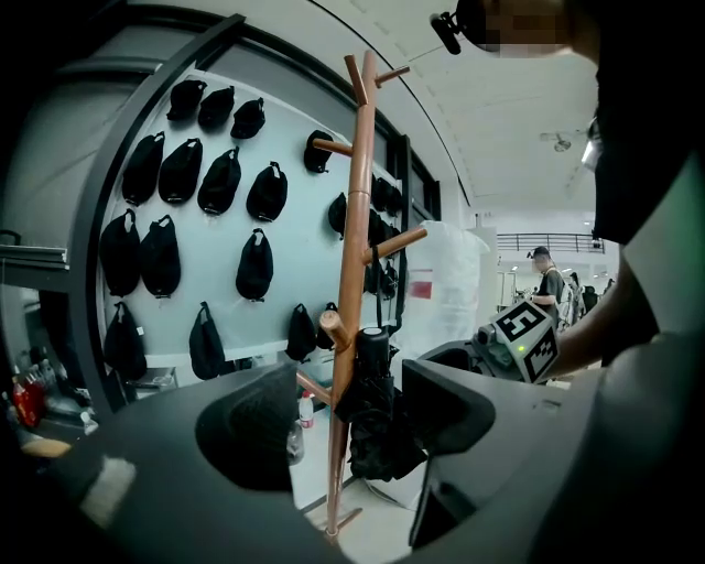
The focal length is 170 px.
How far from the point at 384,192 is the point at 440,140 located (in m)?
1.147

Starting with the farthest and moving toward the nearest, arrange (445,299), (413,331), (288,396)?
(413,331) → (445,299) → (288,396)

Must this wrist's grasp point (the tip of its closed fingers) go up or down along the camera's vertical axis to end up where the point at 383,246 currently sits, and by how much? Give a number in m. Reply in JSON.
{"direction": "up", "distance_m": 0.099}

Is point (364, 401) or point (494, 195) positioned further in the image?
point (494, 195)

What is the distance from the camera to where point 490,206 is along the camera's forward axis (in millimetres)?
2469

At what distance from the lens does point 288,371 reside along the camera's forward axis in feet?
0.260

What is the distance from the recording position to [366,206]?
0.713 feet

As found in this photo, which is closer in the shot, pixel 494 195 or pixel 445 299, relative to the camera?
pixel 445 299

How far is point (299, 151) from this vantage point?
27.40 inches

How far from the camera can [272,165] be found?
1.999ft

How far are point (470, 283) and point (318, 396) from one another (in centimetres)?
54.2

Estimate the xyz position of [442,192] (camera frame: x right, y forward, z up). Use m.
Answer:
(1.239, 1.984, 1.234)

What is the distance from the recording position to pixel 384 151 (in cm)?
134.1

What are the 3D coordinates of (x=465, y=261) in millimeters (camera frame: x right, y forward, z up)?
(368, 482, 64)

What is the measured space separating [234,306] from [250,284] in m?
0.122

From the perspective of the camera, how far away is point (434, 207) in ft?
6.630

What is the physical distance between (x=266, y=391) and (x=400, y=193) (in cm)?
146.1

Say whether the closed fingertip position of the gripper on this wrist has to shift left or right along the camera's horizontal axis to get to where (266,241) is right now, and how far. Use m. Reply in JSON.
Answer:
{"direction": "left", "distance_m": 0.352}

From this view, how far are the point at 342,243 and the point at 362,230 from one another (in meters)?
0.738

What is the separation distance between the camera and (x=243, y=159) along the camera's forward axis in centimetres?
52.8

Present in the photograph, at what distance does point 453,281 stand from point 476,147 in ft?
7.767

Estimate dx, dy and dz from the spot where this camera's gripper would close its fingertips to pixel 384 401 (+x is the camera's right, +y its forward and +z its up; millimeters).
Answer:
(32, 70, -97)

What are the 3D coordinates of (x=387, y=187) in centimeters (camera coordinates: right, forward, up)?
(25.3, 111.7, 68.8)

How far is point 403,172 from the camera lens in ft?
4.317

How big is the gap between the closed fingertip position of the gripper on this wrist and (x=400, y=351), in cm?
58.3

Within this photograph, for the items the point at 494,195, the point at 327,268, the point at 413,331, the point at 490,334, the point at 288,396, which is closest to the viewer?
the point at 288,396

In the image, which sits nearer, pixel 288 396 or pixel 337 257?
pixel 288 396
